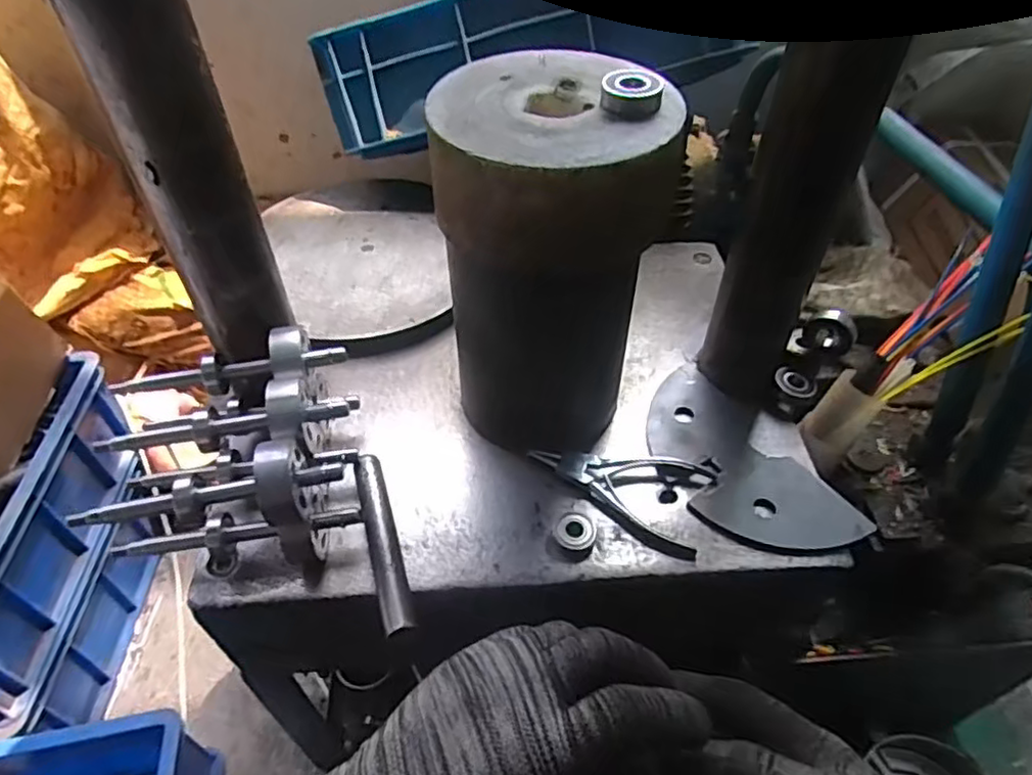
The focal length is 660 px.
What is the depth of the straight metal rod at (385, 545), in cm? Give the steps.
Opposite edges: (366, 453), (401, 633)
Real span ≈ 12.7 cm
Span in pixels = √((401 - 366)² + (633 - 453)²) = 183 px
Depth = focal length × real span / span in pixels = 660 × 12.7 / 183 = 45.8 cm
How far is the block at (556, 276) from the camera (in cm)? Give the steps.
Opposite edges: (559, 50), (559, 454)
Real span ≈ 28.5 cm
Span in pixels = 454 - 50 = 404 px
Depth = focal length × real span / span in pixels = 660 × 28.5 / 404 = 46.6 cm
